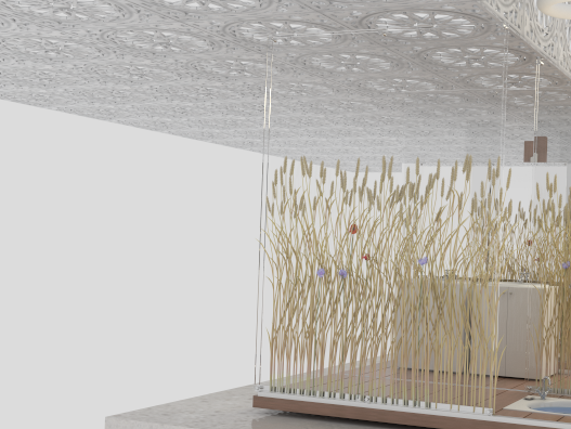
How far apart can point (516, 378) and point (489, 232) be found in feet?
7.69

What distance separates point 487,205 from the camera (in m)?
6.26

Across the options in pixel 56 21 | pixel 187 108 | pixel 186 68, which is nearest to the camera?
pixel 56 21

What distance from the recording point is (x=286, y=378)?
22.7 feet

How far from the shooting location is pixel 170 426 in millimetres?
6575

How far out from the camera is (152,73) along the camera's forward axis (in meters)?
10.1

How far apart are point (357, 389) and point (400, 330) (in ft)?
1.73

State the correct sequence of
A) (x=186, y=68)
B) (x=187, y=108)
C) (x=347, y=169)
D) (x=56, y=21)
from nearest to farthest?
1. (x=347, y=169)
2. (x=56, y=21)
3. (x=186, y=68)
4. (x=187, y=108)

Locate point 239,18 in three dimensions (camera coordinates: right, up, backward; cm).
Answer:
(-34, 149, -747)

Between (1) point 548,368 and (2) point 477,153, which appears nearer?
(2) point 477,153

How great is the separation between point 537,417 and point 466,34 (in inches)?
102

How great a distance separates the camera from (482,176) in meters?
6.28

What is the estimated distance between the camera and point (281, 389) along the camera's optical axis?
6945 millimetres

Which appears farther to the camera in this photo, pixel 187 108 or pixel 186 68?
pixel 187 108

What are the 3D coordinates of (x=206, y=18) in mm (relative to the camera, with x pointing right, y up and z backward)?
(-598, 1499, -7536)

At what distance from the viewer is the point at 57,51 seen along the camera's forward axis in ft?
30.3

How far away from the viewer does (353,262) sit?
22.0 feet

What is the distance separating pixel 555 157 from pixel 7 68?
5889 millimetres

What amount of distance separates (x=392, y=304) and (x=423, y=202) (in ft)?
2.42

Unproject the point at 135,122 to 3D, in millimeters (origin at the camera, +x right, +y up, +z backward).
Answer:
(-2189, 1347, -14572)

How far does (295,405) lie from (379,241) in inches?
53.4

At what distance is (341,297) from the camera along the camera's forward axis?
674 centimetres

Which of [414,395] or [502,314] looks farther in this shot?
[502,314]
